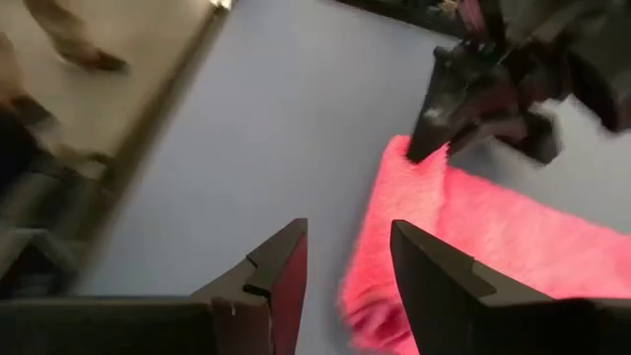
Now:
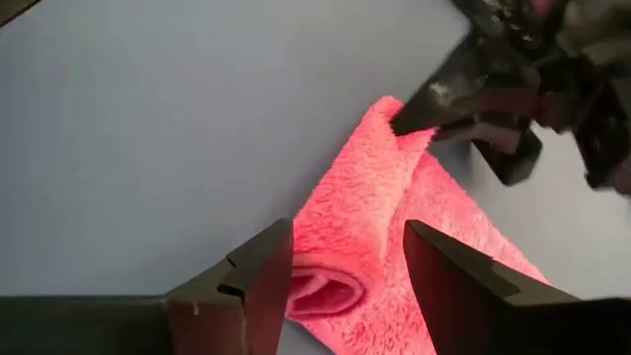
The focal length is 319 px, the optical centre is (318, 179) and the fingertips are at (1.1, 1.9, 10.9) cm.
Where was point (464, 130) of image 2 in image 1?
[473, 135]
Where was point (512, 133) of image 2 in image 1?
[515, 121]
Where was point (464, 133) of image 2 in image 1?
[475, 137]
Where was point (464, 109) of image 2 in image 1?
[462, 118]
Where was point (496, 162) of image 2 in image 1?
[522, 147]
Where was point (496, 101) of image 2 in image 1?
[484, 102]
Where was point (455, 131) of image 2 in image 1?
[466, 138]
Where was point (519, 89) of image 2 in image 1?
[495, 86]
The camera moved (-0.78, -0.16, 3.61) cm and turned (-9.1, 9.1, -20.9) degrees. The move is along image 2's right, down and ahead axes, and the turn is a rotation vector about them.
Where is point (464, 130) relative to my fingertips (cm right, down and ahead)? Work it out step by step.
In image 1: (473, 135)
Lens distortion: small
Corrected for the turn = (473, 135) rotated by (9.1, -9.1, 20.9) degrees = (432, 135)
Shift in x = 432 − 464 = -32 px
Pixels from centre = 432 − 318 = 114 px
Depth = (focal length × move right − pixels from centre × move ahead) / shift = (319 × (-0.78) − 114 × 3.61) / (-32) = (-248.82 − 411.54) / (-32) = -660.36 / (-32) = 20.6 cm
Right of the camera = (x − centre x) × depth / focal length = (464 − 318) × 20.6 / 319 = 9.4 cm
Down from the camera = (y − centre y) × depth / focal length = (130 − 179) × 20.6 / 319 = -3.2 cm
Offset = (right, down, depth) − fingertips = (9.4, -3.2, 20.6) − (1.1, 1.9, 10.9) = (8.3, -5.1, 9.7) cm
Is that point where the fingertips would close? no
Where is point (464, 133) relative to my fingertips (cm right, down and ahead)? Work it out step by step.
In image 1: (475, 137)
Lens distortion: small
Corrected for the turn = (475, 137) rotated by (9.1, -9.1, 20.9) degrees = (433, 138)
Shift in x = 433 − 464 = -31 px
Pixels from centre = 433 − 318 = 115 px
Depth = (focal length × move right − pixels from centre × move ahead) / shift = (319 × (-0.78) − 115 × 3.61) / (-31) = (-248.82 − 415.15) / (-31) = -663.97 / (-31) = 21.4 cm
Right of the camera = (x − centre x) × depth / focal length = (464 − 318) × 21.4 / 319 = 9.8 cm
Down from the camera = (y − centre y) × depth / focal length = (133 − 179) × 21.4 / 319 = -3.1 cm
Offset = (right, down, depth) − fingertips = (9.8, -3.1, 21.4) − (1.1, 1.9, 10.9) = (8.7, -5.0, 10.5) cm
Is that point where the fingertips would close? no
